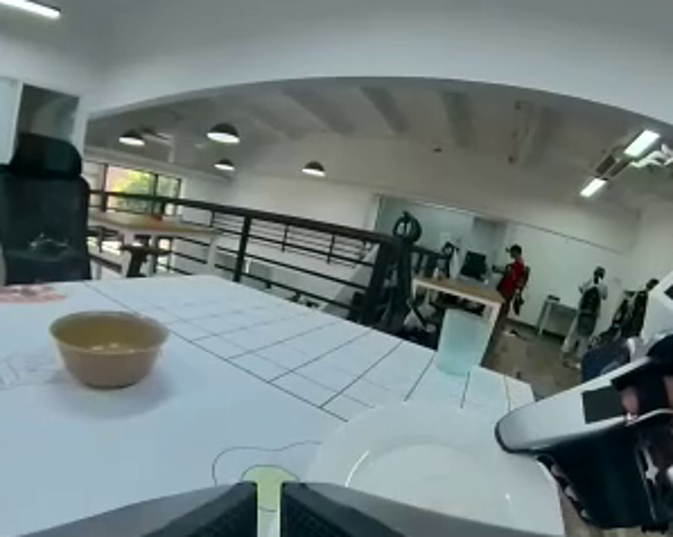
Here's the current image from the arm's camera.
Now find how far pixel (432, 172) is from pixel (565, 186). (in feet)
About 6.6 feet apart.
Now find how far pixel (527, 488) is from pixel (206, 55). (in feet)
About 13.4 feet apart.
Now find how far pixel (107, 156) is from pixel (547, 82). (in feet)
About 18.5 feet apart.
From where this photo was taken, how far away is pixel (150, 296)? (in feet)
1.9 feet or so.
If I'm looking through this camera, how far away is pixel (206, 55)? (in feet)
About 10.4 feet.
Determine whether pixel (547, 82) or pixel (565, 186) is closer to the camera.
Looks like pixel (547, 82).
Where along the depth axis is pixel (527, 488), counting from the camera? (in feet)
Looks like 0.6 feet.
Depth of pixel (107, 156) from the viewer? (in feet)
Roughly 15.2 feet from the viewpoint.
